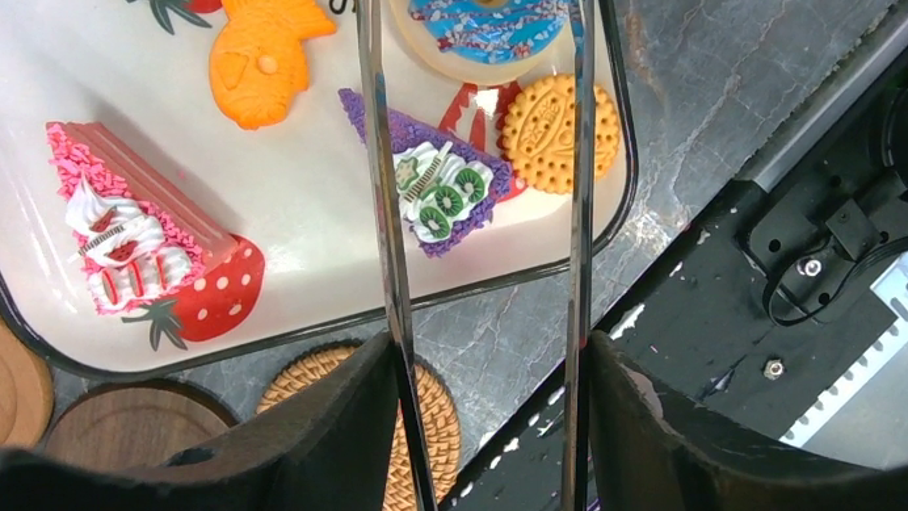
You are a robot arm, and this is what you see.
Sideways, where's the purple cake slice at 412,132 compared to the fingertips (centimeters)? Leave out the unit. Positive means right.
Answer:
-2.8
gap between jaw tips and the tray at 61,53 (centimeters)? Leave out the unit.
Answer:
20.6
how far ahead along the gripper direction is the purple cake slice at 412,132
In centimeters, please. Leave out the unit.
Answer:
9.3
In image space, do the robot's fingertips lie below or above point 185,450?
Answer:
above
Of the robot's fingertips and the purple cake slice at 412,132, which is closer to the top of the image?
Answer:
the purple cake slice at 412,132
